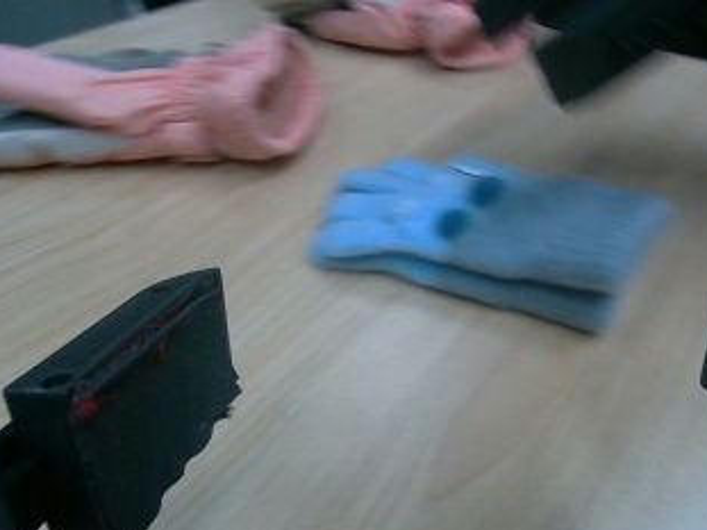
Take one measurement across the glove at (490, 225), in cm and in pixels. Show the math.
True size ~ 5.6 cm
Opposite edges: (473, 298), (505, 167)
Size in pixels = sqrt((505 - 473)**2 + (298 - 167)**2) = 135 px
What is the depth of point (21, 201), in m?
0.25
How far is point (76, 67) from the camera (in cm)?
24.4
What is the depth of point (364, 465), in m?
0.15
